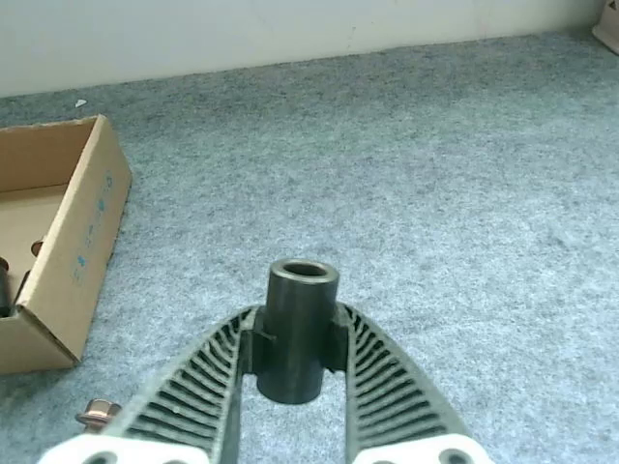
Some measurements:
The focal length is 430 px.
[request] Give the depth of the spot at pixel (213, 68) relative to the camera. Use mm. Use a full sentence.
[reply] The camera sees the spot at pixel (213, 68) at a depth of 425 millimetres.
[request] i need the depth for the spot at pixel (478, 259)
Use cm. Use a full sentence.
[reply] The camera sees the spot at pixel (478, 259) at a depth of 25 centimetres.
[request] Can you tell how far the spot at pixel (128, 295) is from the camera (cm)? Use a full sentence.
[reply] The spot at pixel (128, 295) lies at roughly 25 centimetres from the camera.
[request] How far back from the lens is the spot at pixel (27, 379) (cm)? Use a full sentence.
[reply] In this image, the depth of the spot at pixel (27, 379) is roughly 22 centimetres.
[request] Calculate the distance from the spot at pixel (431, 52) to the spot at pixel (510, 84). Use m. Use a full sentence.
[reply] The distance of the spot at pixel (431, 52) from the spot at pixel (510, 84) is about 0.09 metres.
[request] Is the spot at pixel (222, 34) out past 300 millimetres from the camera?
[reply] Yes
